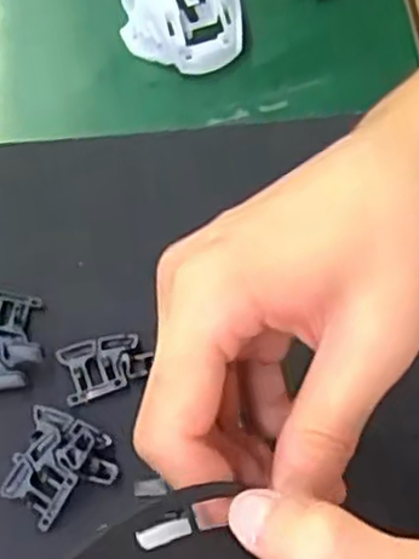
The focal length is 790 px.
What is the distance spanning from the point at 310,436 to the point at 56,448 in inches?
5.31

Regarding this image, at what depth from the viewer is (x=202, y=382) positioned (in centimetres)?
22.2

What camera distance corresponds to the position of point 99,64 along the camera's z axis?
0.43 meters

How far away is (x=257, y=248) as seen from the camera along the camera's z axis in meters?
0.22

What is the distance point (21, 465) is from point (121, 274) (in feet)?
0.32

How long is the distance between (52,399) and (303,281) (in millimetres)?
164

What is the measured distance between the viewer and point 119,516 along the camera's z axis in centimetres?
32.4

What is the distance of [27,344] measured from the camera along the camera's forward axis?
0.34 m

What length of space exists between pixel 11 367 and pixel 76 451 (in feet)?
0.17

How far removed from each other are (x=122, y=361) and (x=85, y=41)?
0.637 ft

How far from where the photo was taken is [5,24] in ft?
1.45

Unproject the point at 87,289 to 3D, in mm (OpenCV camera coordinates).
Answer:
(-58, 5, 372)

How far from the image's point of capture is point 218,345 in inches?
8.74

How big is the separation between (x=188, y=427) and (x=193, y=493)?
0.02 metres

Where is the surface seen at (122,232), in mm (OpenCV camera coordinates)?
(-42, -23, 383)

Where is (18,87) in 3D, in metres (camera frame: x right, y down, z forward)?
(-0.104, -0.104, 0.425)

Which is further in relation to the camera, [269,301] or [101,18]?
[101,18]

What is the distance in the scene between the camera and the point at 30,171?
0.40 m

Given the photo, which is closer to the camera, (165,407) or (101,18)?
(165,407)

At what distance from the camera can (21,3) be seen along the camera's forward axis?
447 mm
